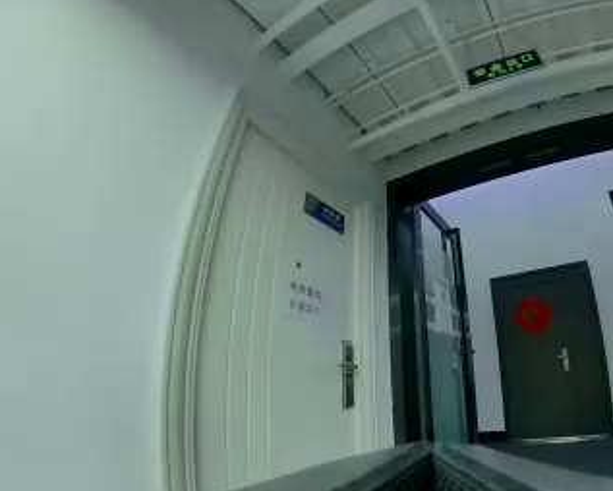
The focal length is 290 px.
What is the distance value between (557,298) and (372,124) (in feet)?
10.667

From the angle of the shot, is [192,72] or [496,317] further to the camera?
[496,317]

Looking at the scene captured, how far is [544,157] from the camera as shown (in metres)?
1.458

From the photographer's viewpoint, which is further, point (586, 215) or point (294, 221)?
point (586, 215)

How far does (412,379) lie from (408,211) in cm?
117.8

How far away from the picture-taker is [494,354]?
313.0 centimetres

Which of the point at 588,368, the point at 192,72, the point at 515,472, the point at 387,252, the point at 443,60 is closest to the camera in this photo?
the point at 515,472

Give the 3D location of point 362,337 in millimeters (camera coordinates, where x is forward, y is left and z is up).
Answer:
(1442, -268, -469)

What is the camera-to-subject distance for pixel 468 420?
1677 millimetres

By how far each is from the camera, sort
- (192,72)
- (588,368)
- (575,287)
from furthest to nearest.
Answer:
(575,287) → (588,368) → (192,72)

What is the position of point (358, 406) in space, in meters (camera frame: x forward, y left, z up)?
(1.288, -0.209, -0.783)

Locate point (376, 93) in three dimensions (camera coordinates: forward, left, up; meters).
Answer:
(1.756, -0.372, 0.963)

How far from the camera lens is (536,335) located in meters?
2.801

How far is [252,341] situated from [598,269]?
4126 mm

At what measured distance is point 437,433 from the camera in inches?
53.35

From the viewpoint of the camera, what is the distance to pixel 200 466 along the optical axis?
0.771 meters

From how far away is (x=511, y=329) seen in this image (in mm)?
3074

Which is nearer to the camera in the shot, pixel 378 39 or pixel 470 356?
pixel 378 39

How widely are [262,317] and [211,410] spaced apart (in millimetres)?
376

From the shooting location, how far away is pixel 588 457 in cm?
146.0

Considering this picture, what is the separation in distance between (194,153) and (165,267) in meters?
0.417

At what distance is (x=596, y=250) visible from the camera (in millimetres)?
2582

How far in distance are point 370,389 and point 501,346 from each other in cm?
290.3
